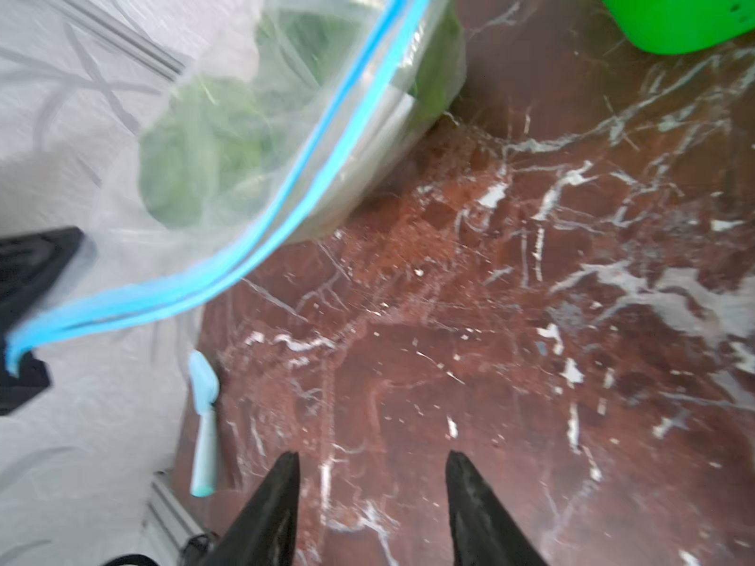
* **the green basket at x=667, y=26 ahead of fingertips along the tool axis:** 134 mm
* **wrist-cam TCP alignment to the green basket:** right 147 mm, up 125 mm
